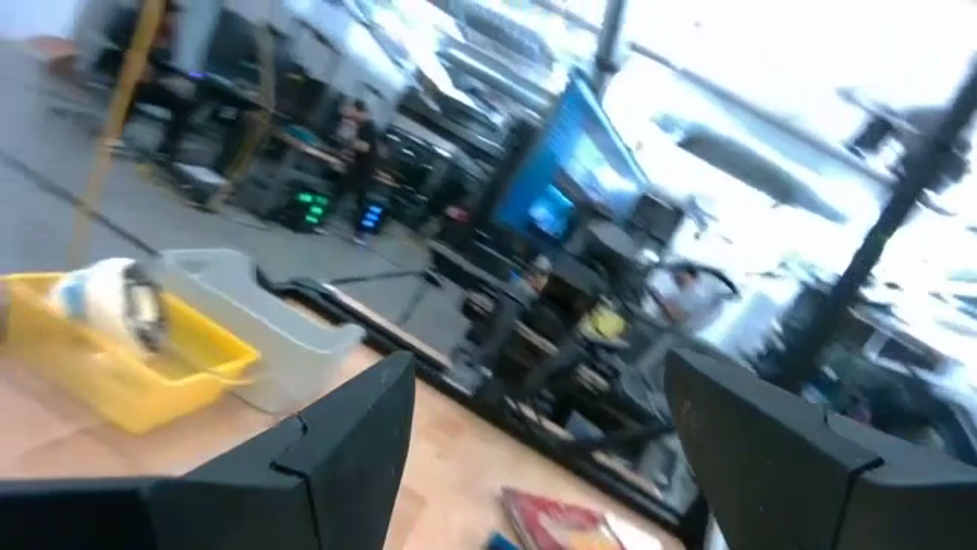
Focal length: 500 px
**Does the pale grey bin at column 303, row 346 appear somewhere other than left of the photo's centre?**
No.

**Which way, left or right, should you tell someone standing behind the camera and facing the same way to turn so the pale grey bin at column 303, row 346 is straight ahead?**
Left.

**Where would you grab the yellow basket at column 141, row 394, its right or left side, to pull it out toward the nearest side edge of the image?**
Left.

